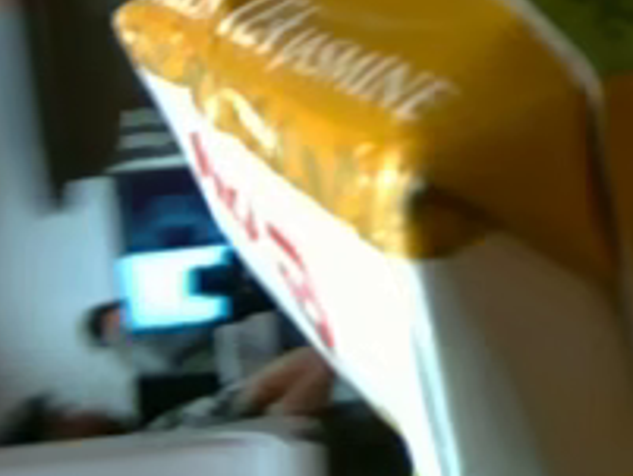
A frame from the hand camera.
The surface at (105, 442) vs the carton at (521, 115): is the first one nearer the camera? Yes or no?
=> no
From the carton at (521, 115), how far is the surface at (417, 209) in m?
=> Around 0.008 m.
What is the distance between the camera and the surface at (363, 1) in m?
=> The depth is 0.067 m.
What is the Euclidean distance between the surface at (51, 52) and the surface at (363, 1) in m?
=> Looks like 0.425 m.
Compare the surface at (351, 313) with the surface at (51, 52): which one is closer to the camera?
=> Going with the surface at (351, 313).
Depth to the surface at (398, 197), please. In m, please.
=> I'd say 0.052 m.
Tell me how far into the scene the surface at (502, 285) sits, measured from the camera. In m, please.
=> Somewhere near 0.053 m.
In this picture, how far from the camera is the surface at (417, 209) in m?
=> Its depth is about 0.051 m.
